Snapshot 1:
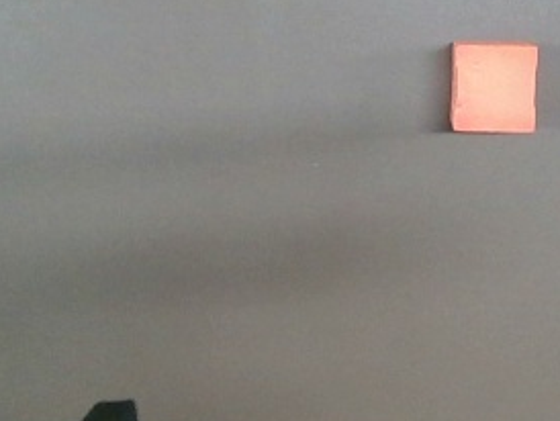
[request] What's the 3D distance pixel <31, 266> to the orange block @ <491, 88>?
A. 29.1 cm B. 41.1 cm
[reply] B
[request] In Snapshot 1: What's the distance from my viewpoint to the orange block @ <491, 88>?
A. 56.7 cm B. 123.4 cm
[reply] A
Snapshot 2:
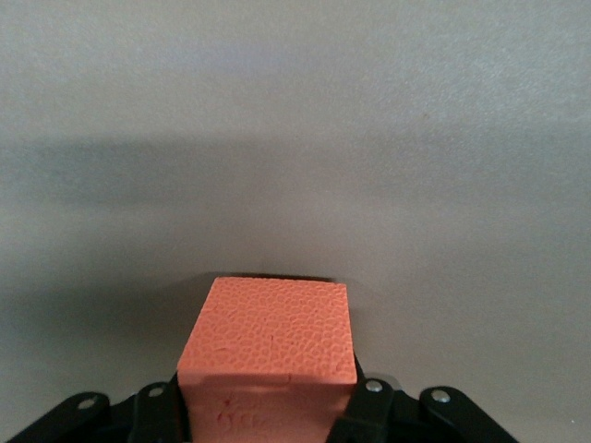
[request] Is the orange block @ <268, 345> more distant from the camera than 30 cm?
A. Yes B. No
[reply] B
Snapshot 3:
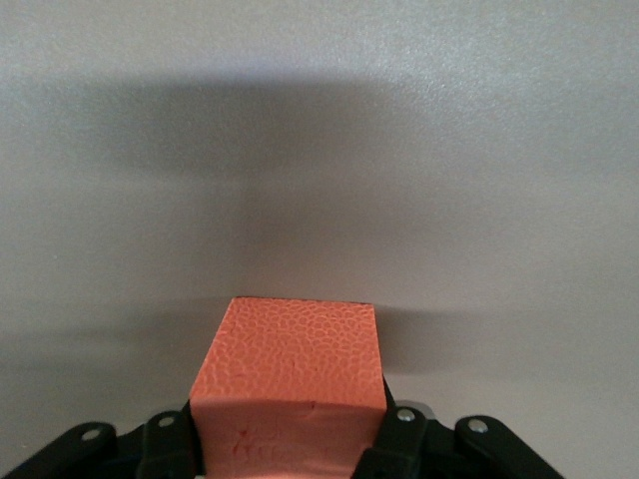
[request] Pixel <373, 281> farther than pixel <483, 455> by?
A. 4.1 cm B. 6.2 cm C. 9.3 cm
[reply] B
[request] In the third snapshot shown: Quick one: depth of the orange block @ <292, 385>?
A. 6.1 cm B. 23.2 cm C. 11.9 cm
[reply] C
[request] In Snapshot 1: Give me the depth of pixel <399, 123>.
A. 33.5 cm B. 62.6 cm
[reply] B
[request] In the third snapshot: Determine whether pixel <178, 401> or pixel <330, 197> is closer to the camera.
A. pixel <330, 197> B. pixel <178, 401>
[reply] A
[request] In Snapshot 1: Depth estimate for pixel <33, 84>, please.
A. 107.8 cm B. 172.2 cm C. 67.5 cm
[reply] C
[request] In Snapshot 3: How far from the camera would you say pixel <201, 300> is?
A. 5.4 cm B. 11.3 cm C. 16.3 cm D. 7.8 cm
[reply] C
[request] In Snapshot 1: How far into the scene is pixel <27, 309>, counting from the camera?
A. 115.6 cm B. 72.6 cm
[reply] B
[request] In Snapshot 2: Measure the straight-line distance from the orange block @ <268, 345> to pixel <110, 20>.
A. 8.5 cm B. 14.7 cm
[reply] B
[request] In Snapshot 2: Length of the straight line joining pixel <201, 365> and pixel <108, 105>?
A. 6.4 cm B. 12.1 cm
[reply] B
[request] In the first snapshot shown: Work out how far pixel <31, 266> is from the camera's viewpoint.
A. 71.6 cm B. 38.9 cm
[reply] A
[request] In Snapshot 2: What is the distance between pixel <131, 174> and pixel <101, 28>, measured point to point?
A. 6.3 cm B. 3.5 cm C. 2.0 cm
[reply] A
